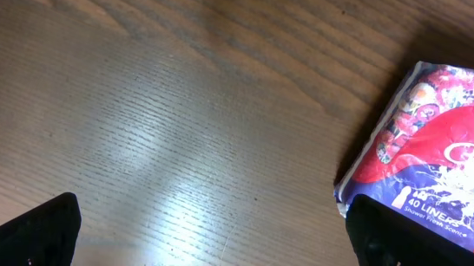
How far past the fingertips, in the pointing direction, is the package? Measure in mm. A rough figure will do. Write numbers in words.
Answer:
Sixty-nine millimetres.
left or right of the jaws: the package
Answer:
Right.
